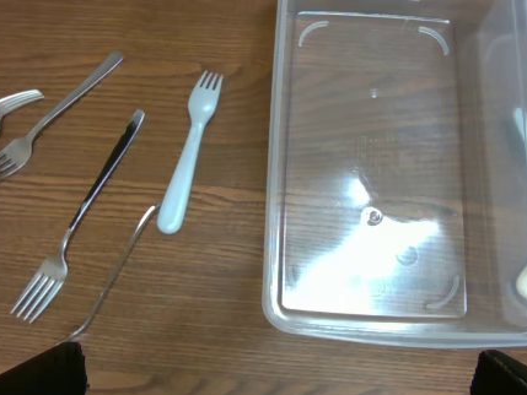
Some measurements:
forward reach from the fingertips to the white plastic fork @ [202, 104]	0.306 m.
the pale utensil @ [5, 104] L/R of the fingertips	Left.
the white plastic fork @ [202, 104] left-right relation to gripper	Left.
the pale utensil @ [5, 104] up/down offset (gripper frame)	Up: 0.010 m.
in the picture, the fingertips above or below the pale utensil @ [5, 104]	Below.
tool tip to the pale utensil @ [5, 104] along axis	0.301 m.
